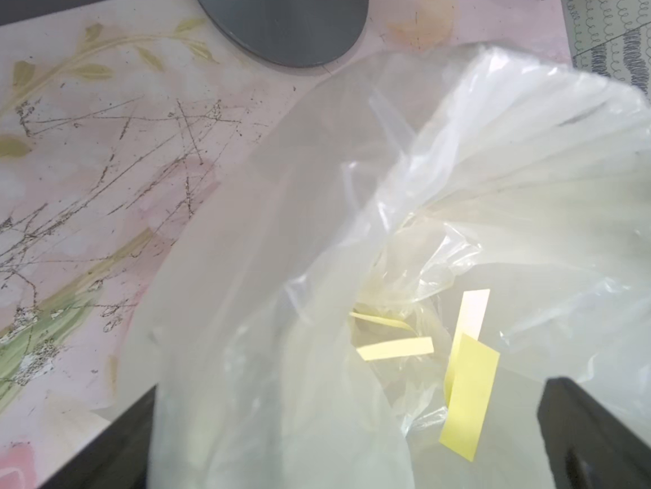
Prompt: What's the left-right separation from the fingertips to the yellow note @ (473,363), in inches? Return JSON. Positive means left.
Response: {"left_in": -2.8}

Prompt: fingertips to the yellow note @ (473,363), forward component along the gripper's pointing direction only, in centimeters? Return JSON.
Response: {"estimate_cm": 11.0}

